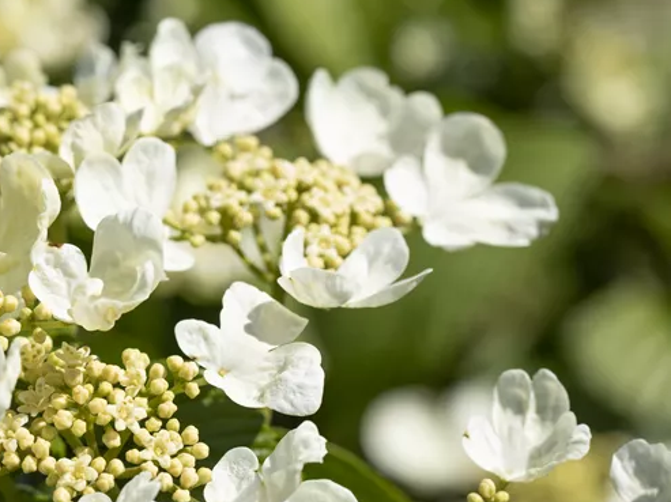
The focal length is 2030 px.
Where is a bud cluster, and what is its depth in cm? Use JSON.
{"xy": [100, 423], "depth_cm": 33.6}
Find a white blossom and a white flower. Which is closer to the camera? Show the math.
White blossom: at (468, 189), depth ≈ 40.7 cm
White flower: at (242, 490), depth ≈ 33.7 cm
Compare the depths: 33.7 < 40.7
Answer: white flower
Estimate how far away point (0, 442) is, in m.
0.334
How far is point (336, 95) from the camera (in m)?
0.420
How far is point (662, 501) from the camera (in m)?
0.348
